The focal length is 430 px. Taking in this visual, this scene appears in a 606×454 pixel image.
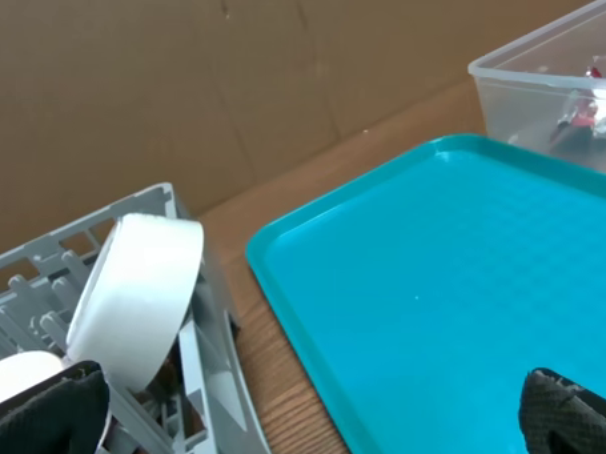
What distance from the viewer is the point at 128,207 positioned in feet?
1.535

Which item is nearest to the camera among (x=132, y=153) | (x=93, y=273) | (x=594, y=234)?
(x=93, y=273)

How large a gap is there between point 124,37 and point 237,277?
0.310 meters

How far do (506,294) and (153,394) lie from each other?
0.896 ft

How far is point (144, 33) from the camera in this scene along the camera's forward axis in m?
0.515

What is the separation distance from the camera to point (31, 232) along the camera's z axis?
0.551 metres

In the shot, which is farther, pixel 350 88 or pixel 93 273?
pixel 350 88

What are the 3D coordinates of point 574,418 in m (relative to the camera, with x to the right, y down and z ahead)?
(0.048, 0.034, 0.074)

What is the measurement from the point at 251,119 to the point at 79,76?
212 millimetres

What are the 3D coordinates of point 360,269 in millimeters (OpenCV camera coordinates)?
(52, 39, 392)

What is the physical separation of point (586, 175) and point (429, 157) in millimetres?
176

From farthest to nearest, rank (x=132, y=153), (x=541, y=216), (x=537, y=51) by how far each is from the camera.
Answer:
(x=132, y=153) > (x=537, y=51) > (x=541, y=216)

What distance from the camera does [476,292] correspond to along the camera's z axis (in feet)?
1.056

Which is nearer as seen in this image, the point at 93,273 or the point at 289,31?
the point at 93,273

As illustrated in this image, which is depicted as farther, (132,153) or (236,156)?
(236,156)

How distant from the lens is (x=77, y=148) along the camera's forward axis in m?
0.534

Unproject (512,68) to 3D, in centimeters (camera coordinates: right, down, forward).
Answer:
(22.9, -17.4, 46.8)

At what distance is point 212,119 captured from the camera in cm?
58.3

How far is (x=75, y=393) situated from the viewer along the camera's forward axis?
84mm

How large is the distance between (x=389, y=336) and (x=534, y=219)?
16.8 centimetres

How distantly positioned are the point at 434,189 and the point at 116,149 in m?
0.391

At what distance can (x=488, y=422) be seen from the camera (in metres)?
0.239

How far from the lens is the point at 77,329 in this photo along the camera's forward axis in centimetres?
24.8
